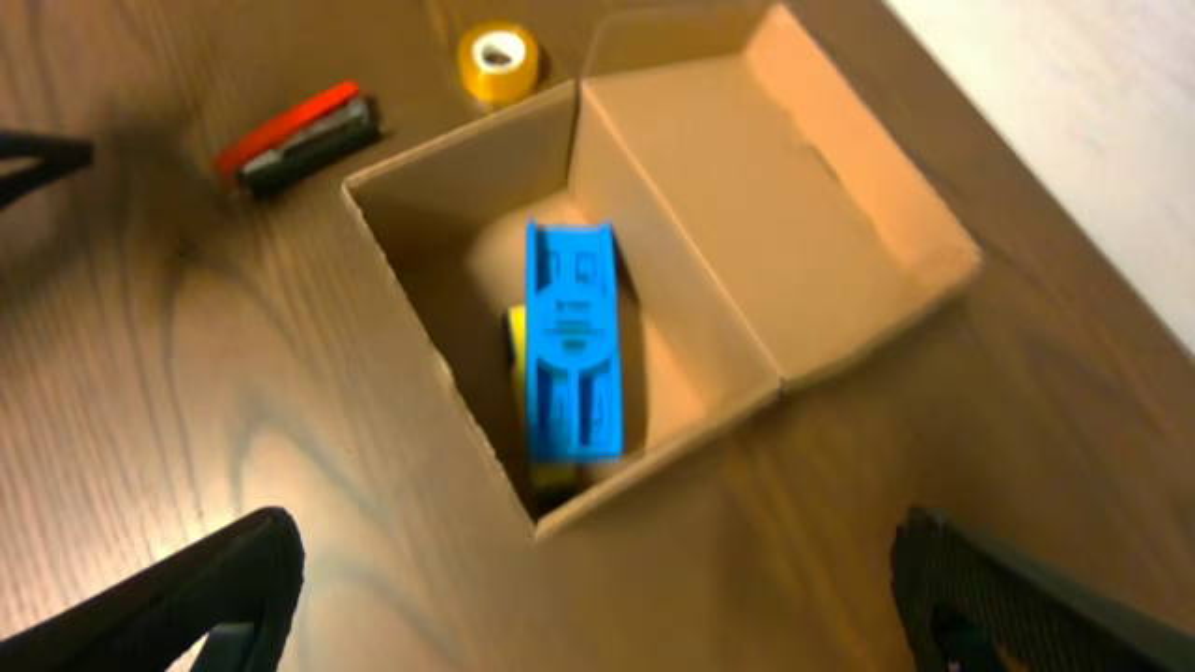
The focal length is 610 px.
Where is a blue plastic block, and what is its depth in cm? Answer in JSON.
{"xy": [574, 357], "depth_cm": 33.8}
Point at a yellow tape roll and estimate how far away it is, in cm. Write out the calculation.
Pixel: (499, 49)
Endpoints: (460, 63), (538, 63)
Apparent span = 538 - 460 = 78 px
Physical span ≈ 5.5 cm
Distance from the camera = focal length × physical span / apparent span = 610 × 5.5 / 78 = 43.0 cm
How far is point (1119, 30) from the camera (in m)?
0.40
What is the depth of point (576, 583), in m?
0.34
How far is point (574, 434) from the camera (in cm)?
33.2
